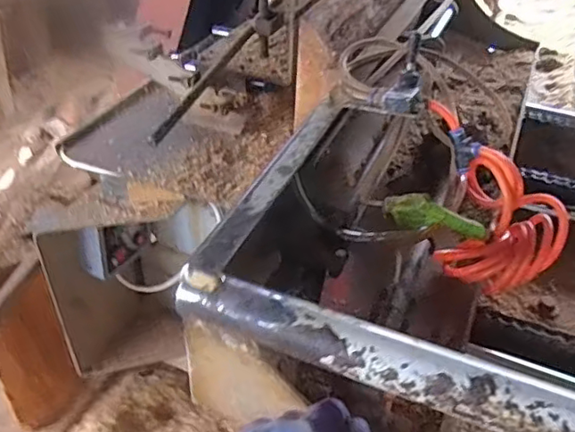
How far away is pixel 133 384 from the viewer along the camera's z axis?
1472 millimetres

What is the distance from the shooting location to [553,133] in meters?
1.152

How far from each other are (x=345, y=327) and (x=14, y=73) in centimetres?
248.0

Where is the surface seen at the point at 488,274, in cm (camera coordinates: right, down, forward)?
(26.9, 7.8, 75.0)

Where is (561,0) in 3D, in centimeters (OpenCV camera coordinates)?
(97.6, -76.8, 200.3)

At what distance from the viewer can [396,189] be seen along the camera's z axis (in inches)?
38.35

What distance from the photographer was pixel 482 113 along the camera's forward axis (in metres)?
1.113

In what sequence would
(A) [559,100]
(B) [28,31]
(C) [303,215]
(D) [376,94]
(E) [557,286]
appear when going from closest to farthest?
(C) [303,215]
(D) [376,94]
(E) [557,286]
(A) [559,100]
(B) [28,31]

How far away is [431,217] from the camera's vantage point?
0.675m

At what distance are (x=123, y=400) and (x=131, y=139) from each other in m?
0.741

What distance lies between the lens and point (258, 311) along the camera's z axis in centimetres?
47.9

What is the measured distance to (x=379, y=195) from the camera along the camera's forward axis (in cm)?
95.9

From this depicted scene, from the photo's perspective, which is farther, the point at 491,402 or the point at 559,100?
the point at 559,100

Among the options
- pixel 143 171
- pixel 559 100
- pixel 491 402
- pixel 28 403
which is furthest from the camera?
pixel 559 100

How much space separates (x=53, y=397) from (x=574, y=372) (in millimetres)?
1163

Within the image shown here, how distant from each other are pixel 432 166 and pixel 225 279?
0.640 meters

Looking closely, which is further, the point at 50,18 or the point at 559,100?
the point at 50,18

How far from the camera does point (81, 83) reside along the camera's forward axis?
2658mm

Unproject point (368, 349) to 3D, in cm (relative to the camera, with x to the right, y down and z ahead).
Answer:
(6.5, 10.7, 45.0)

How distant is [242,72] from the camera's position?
1148 mm

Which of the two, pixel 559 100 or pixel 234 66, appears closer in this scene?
pixel 234 66

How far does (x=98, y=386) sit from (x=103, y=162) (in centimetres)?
73.0

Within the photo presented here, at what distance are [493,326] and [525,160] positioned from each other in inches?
22.40
